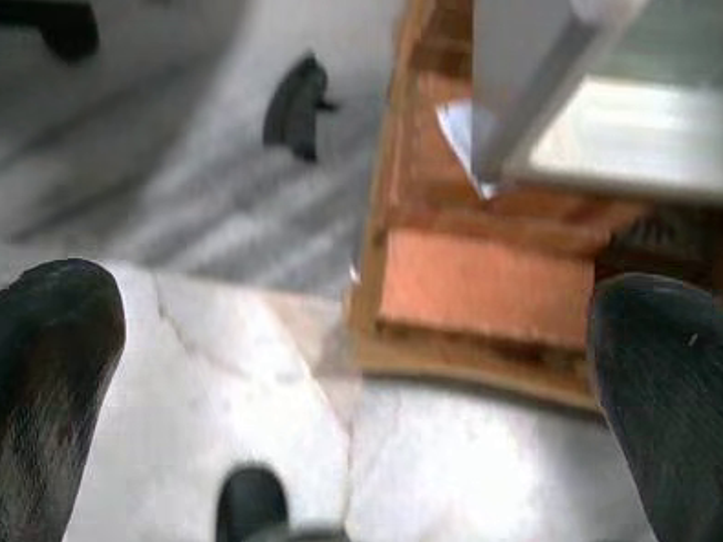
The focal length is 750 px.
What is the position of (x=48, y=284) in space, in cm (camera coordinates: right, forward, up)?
(-3.6, 8.4, -0.2)

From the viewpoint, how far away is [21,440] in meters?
0.07

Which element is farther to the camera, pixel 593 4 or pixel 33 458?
pixel 593 4

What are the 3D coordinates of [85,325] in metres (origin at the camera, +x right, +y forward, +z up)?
(-0.032, 0.085, -0.006)

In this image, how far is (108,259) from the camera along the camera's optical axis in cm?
74.2

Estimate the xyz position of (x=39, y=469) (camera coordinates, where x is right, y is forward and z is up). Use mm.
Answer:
(-32, 72, -20)

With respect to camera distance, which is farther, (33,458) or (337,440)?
(337,440)

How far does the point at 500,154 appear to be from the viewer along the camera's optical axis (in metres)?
0.54

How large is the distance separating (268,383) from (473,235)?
24.1 centimetres

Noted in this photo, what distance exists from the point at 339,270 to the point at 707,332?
27.01 inches

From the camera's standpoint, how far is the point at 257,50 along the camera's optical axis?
32.83 inches

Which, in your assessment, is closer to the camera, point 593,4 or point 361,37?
point 593,4

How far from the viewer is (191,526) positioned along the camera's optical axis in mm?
669

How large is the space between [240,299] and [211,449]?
14.9 centimetres

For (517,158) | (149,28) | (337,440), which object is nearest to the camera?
(517,158)

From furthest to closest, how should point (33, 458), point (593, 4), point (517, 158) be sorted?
1. point (517, 158)
2. point (593, 4)
3. point (33, 458)

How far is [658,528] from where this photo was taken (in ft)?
0.29

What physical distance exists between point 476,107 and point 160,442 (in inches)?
16.26

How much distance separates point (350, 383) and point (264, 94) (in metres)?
0.33

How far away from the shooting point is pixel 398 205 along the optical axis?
26.45 inches

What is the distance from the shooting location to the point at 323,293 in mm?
753

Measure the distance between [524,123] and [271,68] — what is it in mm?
412

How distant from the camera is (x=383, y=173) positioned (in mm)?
746
